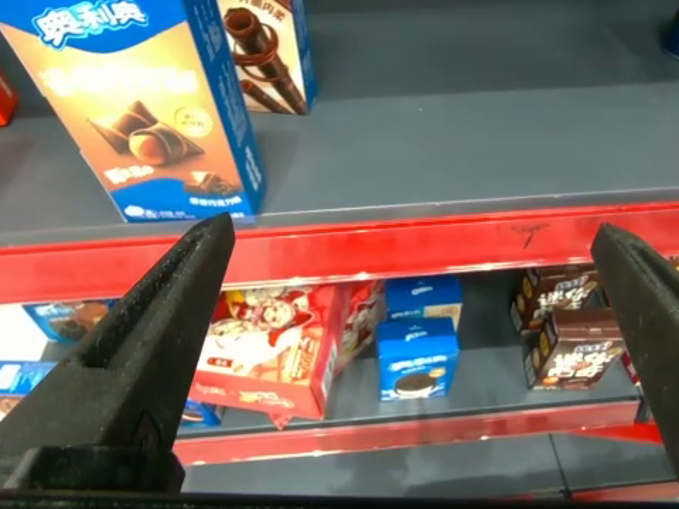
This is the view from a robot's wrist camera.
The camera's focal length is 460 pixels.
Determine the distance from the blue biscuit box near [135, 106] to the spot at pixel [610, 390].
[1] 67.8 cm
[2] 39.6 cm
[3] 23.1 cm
1
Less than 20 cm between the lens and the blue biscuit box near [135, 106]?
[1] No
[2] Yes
1
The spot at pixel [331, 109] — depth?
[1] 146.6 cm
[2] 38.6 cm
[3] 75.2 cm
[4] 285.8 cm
2
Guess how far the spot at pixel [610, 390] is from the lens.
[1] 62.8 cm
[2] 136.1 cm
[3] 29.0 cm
1
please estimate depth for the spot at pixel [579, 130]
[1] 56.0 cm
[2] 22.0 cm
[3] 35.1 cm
3
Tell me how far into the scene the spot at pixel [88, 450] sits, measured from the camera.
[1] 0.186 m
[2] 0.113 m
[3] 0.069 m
3
